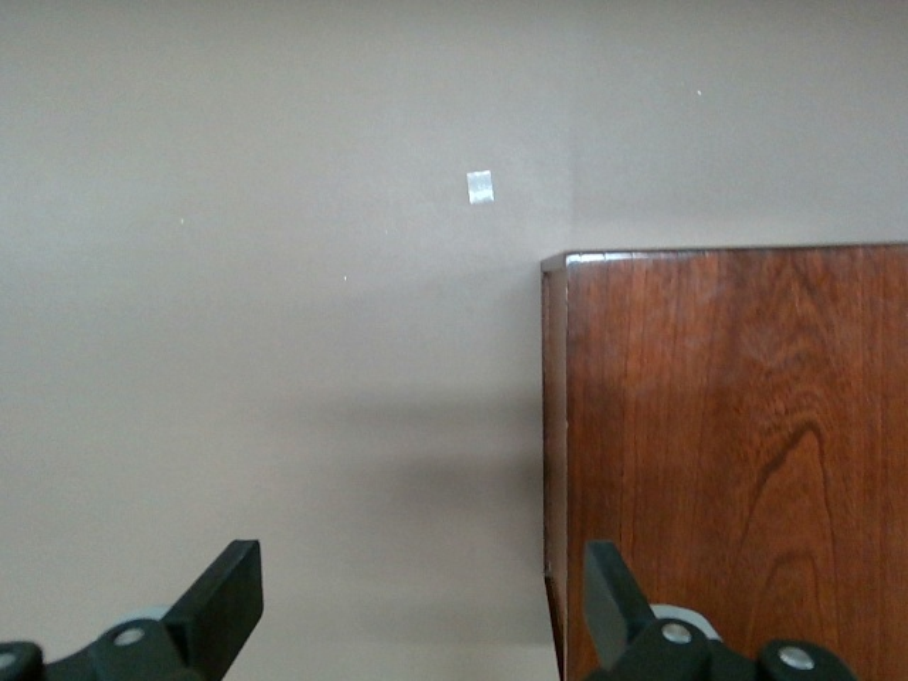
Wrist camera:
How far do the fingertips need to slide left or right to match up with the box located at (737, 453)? 19 cm right.
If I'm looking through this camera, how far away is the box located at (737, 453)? 36 cm.
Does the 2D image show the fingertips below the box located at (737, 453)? Yes.
